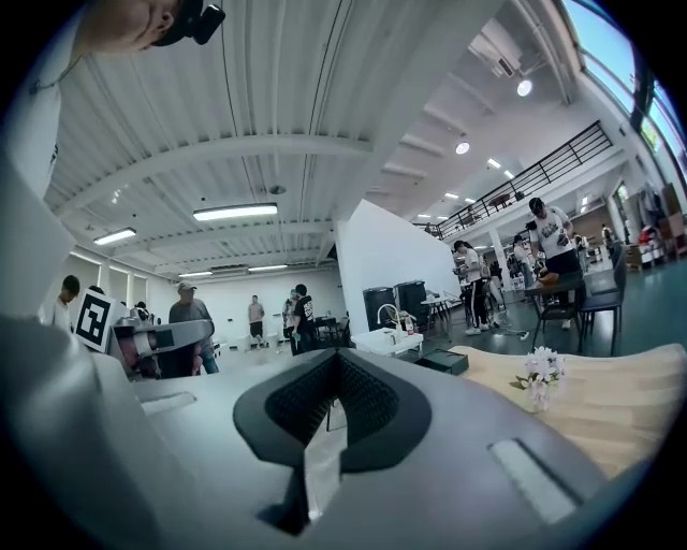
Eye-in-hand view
[request] Of the spot at pixel (x=302, y=252) and the spot at pixel (x=311, y=134), which one is farther from the camera?
[reply] the spot at pixel (x=302, y=252)
[request] Is the spot at pixel (x=351, y=242) more remote from the camera than the spot at pixel (x=342, y=171)?
[reply] yes
[request] Which sits in front relative to the camera, the spot at pixel (x=348, y=269) or the spot at pixel (x=371, y=213)?
[reply] the spot at pixel (x=348, y=269)
[request] depth of the spot at pixel (x=280, y=276)
Roughly is fine.
[reply] 18 feet
